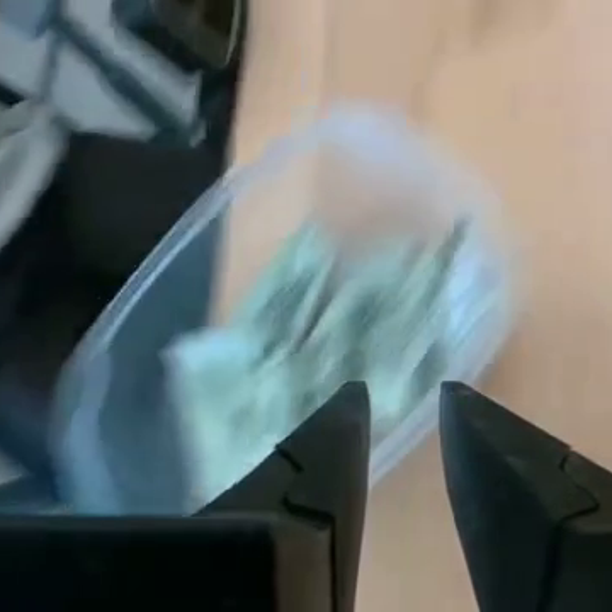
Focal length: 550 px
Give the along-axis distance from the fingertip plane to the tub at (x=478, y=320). 5.4 cm.
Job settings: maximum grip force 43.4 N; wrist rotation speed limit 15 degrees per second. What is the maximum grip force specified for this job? 43.4 N
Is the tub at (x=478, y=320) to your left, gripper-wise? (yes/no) No.
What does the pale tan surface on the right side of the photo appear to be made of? Wood or a wood-like material
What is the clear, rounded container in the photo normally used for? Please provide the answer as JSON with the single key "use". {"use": "holding or storing items"}
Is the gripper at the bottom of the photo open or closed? Open, with a gap between jaws
